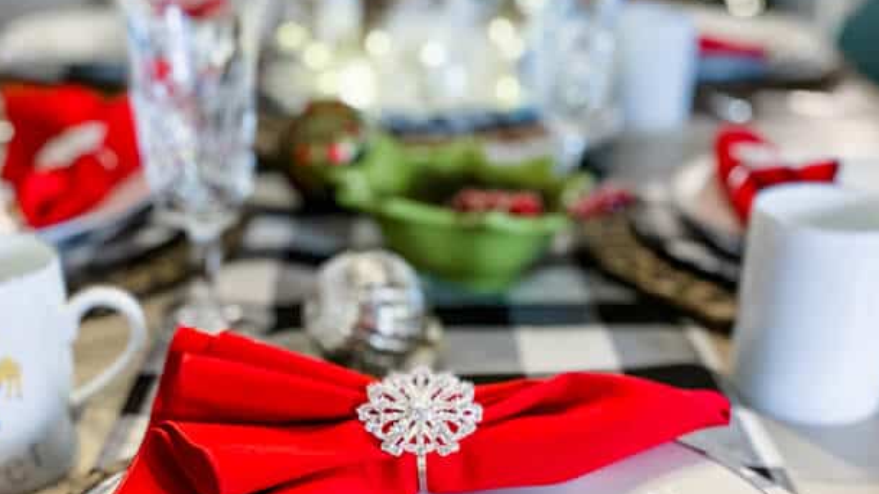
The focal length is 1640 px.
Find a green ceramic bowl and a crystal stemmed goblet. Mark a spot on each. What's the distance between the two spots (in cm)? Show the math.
Green ceramic bowl: pixel (446, 228), depth ≈ 90.4 cm
Crystal stemmed goblet: pixel (193, 123), depth ≈ 89.9 cm
Difference across the image ≈ 15.0 cm
Depth difference = 90.4 − 89.9 = 0.5 cm
Total distance = √(difference across the image² + depth difference²) = √(15.0² + 0.5²) = 15.0 cm
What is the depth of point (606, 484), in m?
0.68
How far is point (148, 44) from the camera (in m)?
0.90
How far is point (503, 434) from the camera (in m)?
0.66
